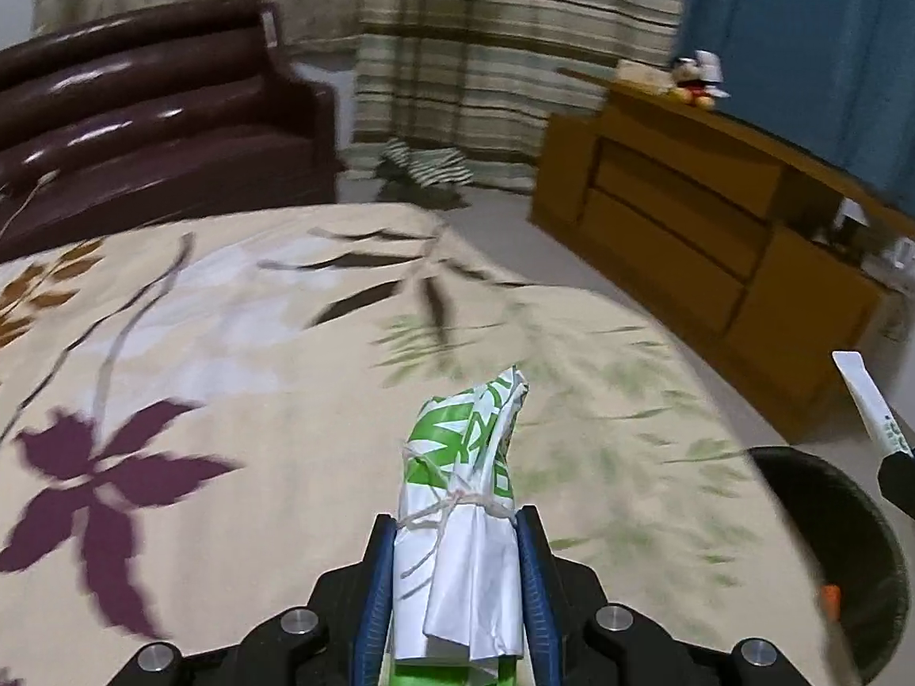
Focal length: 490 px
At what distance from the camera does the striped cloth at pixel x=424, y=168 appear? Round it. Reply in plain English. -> That's 180cm.
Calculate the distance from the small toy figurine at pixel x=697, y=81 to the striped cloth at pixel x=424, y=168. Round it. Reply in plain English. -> ~111cm
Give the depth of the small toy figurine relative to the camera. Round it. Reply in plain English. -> Estimated at 115cm.
